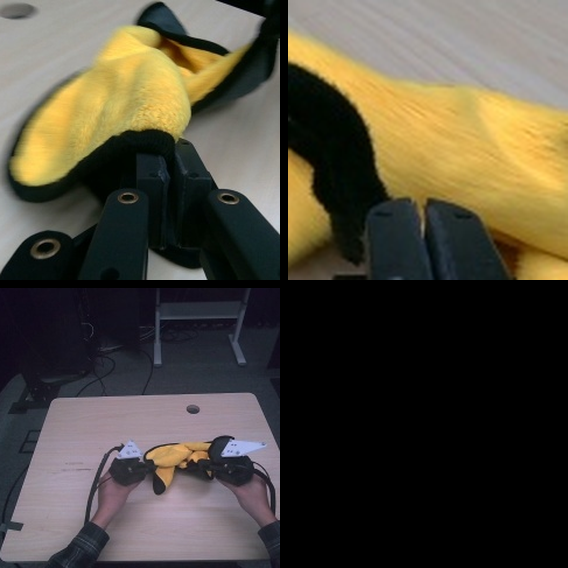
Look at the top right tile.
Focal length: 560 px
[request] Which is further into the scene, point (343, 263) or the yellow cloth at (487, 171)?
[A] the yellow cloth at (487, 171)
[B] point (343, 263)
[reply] [B] point (343, 263)
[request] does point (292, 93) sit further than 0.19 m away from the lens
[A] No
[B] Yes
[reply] [A] No
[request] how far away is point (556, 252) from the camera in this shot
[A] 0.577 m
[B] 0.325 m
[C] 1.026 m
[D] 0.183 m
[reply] [D] 0.183 m
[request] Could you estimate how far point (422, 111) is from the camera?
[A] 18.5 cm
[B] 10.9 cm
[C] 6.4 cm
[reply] [A] 18.5 cm
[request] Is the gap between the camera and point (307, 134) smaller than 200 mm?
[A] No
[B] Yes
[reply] [B] Yes
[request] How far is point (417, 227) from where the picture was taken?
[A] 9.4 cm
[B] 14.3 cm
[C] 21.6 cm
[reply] [A] 9.4 cm
